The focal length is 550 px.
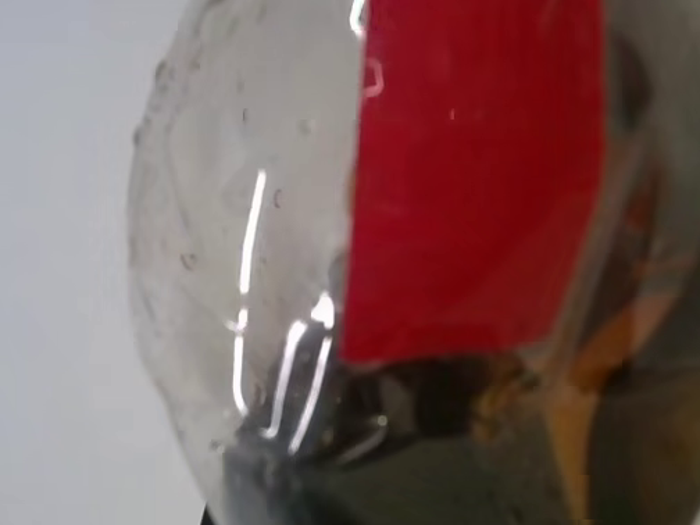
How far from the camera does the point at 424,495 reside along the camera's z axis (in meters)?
0.061

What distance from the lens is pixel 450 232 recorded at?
0.396ft

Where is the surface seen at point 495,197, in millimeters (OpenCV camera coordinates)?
(34, -15, 128)

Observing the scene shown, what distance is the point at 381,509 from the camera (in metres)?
0.061

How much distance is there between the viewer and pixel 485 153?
127 mm

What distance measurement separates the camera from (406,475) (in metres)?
0.064

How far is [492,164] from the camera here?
0.128 m

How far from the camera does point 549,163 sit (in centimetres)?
14.1

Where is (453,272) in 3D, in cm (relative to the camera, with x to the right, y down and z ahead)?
(2.3, 0.2, 12.1)

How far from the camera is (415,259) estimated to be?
0.118 meters

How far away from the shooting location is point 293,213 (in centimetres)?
17.7
